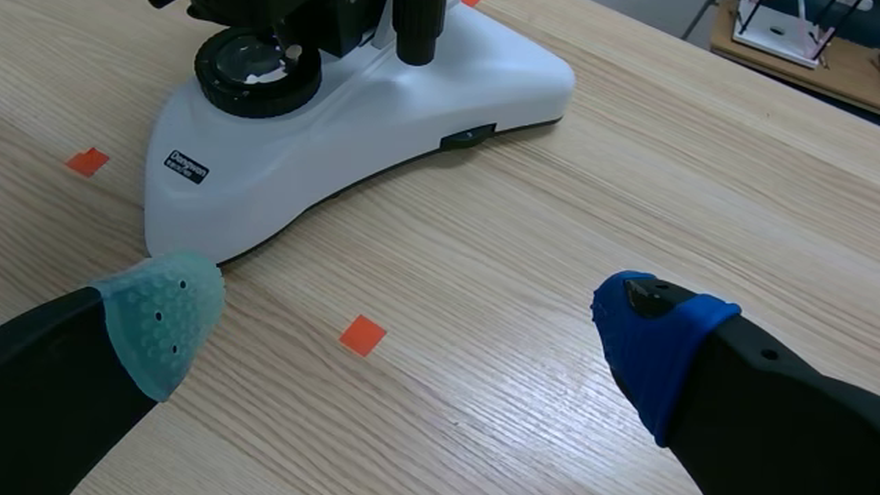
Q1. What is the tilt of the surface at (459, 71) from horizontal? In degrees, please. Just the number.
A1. 16

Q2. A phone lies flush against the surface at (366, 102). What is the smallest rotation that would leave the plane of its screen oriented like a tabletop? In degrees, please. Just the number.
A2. 38

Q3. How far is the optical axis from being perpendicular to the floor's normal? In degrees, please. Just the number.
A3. 56

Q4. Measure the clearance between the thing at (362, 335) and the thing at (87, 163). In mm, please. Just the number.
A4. 196

